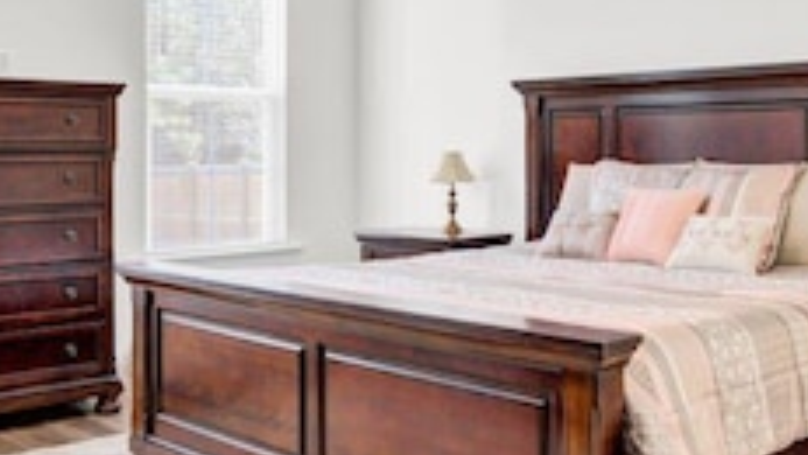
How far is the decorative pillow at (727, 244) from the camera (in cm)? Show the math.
Edge pixels: (677, 240), (776, 247)
True size ≈ 36.1 cm
Apparent size = √((776 − 677)² + (247 − 240)²) = 99 px
Focal length ≈ 1110 px
Depth = focal length × true size ÷ apparent size = 1110 × 36.1 ÷ 99 = 404.8 cm
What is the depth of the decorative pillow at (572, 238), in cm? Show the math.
Edge pixels: (543, 235), (611, 236)
True size ≈ 27.6 cm
Apparent size = √((611 − 543)² + (236 − 235)²) = 68 px
Depth = focal length × true size ÷ apparent size = 1110 × 27.6 ÷ 68 = 450.5 cm
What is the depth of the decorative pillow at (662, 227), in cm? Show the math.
Edge pixels: (608, 257), (706, 194)
True size ≈ 45.0 cm
Apparent size = √((706 − 608)² + (257 − 194)²) = 117 px
Depth = focal length × true size ÷ apparent size = 1110 × 45.0 ÷ 117 = 426.9 cm
